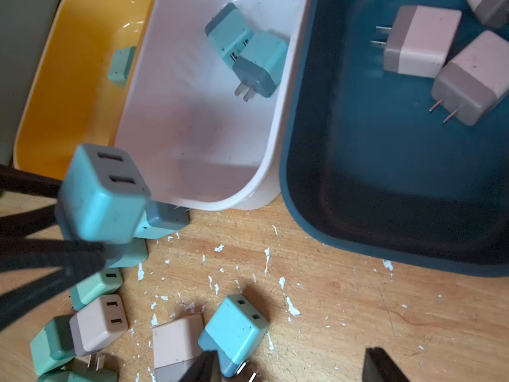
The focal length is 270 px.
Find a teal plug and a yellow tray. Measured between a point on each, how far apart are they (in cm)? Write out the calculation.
Teal plug: at (228, 32), depth ~ 27.3 cm
Yellow tray: at (74, 107), depth ~ 35.2 cm
Difference across the image ~ 22.5 cm
Depth difference = 35.2 - 27.3 = 7.9 cm
Distance = sqrt(difference across the image**2 + depth difference**2) = sqrt(22.5**2 + 7.9**2) = 23.8 cm
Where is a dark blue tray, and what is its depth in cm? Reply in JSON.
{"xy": [481, 200], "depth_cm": 19.3}
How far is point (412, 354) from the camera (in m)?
0.194
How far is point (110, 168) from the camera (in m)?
0.137
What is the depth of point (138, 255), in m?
0.281
